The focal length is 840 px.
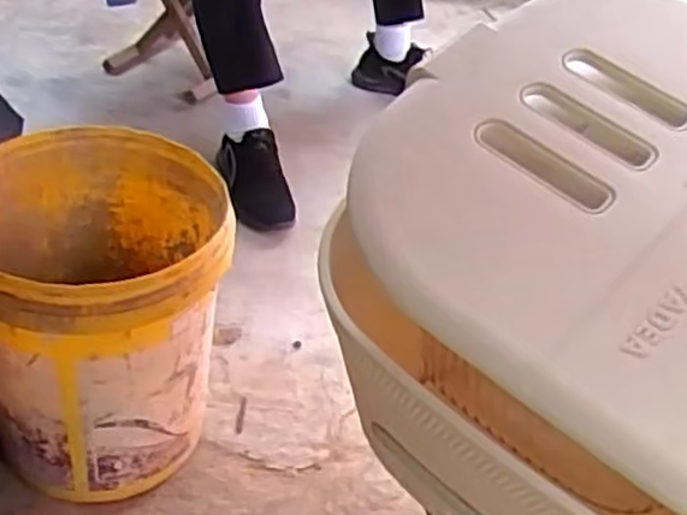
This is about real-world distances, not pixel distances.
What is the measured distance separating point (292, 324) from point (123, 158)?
0.40 m

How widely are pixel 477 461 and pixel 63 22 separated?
6.400 ft

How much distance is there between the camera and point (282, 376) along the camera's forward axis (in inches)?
48.84

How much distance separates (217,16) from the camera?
1450mm

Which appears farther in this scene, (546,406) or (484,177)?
(484,177)

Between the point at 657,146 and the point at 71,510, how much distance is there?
2.787ft

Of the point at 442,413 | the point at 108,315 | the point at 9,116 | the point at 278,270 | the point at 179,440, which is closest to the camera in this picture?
the point at 442,413

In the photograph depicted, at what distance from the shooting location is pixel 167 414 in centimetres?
97.6

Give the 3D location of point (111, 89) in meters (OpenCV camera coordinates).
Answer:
(-0.523, -0.378, 1.862)

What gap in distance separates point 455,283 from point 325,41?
5.910 ft

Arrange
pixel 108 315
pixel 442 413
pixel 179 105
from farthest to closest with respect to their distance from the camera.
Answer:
pixel 179 105 → pixel 108 315 → pixel 442 413

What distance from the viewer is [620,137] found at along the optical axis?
0.42 m

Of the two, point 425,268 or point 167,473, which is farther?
point 167,473

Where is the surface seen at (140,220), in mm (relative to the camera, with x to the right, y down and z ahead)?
(-267, -48, 1090)

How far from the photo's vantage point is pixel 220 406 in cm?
117.2

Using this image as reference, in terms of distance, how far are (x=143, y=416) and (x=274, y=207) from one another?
0.60 m

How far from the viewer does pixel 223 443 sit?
1.12 meters

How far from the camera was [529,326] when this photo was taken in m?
0.35

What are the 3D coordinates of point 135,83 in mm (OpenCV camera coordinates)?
(-472, -394, 1877)

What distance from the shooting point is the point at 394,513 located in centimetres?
106.5

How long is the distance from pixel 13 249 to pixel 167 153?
234 mm

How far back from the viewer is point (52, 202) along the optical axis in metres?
1.04

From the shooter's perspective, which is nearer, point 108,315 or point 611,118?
point 611,118
